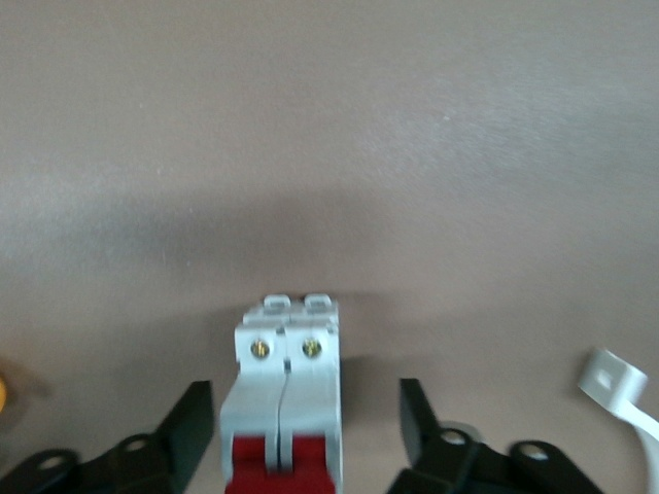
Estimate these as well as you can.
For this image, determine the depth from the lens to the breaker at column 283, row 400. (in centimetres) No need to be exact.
roughly 12 cm
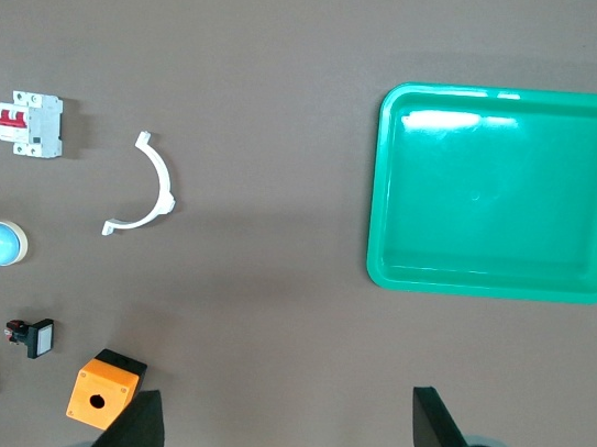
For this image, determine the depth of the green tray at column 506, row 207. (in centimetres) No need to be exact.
roughly 55 cm
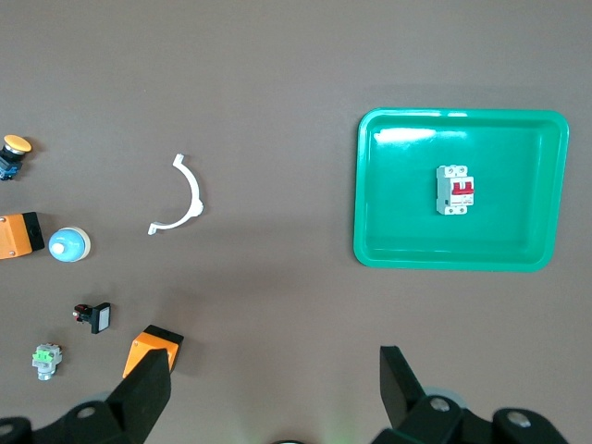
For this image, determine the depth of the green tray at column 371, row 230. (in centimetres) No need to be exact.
roughly 62 cm
